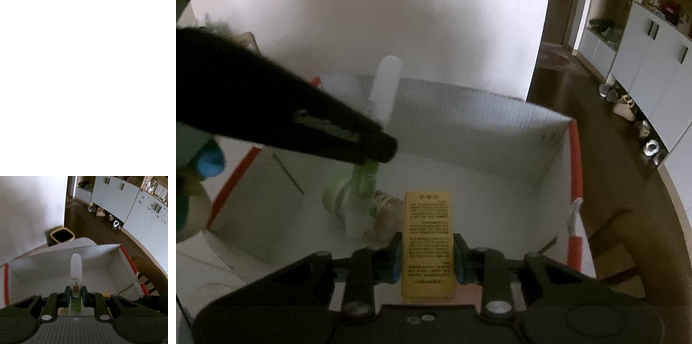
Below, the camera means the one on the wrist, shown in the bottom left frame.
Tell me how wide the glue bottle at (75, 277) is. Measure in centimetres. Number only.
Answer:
1.5
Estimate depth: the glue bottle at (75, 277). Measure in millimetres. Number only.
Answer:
119
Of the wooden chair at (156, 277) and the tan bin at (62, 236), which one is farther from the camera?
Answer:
tan bin
